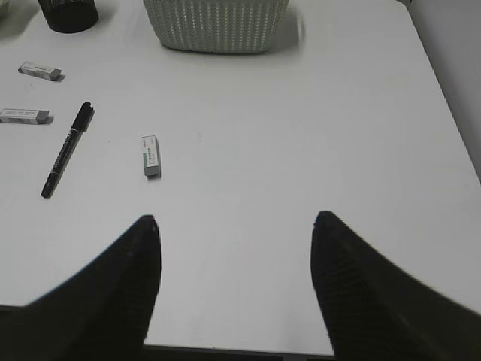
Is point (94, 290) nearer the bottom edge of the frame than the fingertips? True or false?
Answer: true
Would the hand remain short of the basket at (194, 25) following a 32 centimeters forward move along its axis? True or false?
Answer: true
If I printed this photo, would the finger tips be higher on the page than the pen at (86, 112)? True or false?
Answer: false
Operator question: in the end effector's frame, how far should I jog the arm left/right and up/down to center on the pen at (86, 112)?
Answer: left 17.9 centimeters / down 5.4 centimeters
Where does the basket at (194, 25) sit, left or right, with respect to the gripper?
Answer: left
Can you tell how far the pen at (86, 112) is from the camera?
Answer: 45.2 centimeters
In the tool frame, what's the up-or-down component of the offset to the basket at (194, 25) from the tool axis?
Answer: up 3.9 centimeters
